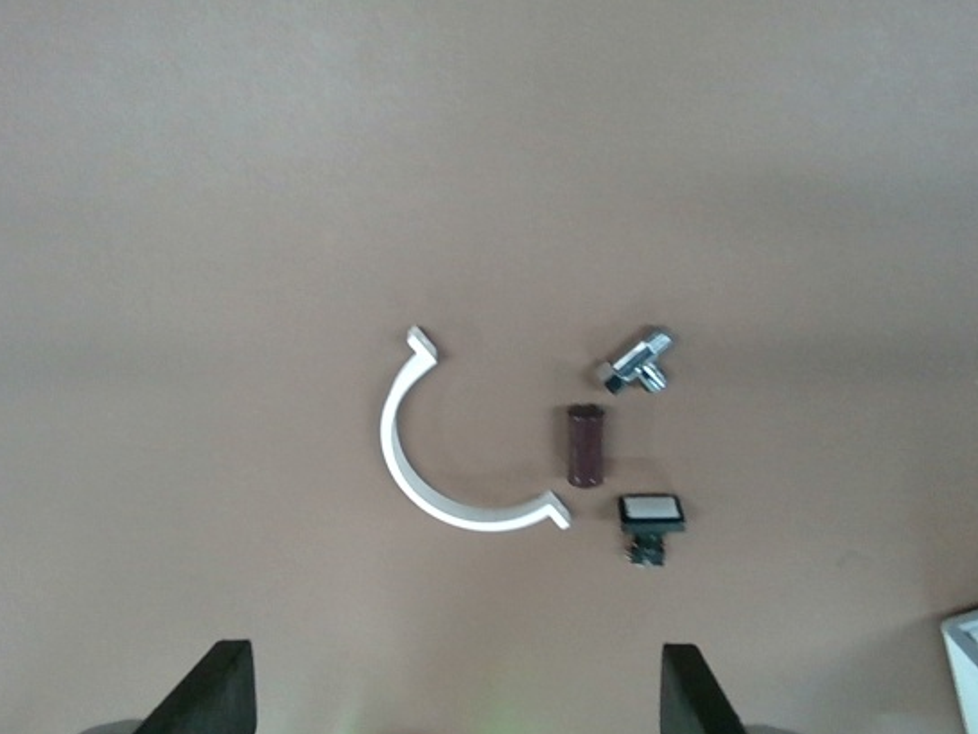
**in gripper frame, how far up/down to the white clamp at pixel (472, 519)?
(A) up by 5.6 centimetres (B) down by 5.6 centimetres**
(B)

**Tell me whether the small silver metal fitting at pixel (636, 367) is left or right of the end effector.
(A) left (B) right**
(B)

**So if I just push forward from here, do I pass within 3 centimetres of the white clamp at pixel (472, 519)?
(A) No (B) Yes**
(A)

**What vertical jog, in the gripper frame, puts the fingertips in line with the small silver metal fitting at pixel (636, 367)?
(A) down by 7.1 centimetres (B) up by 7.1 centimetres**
(B)

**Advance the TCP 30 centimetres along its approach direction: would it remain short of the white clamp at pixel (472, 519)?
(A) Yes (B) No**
(A)

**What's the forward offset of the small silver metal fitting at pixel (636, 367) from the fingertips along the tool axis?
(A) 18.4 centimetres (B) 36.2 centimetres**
(B)

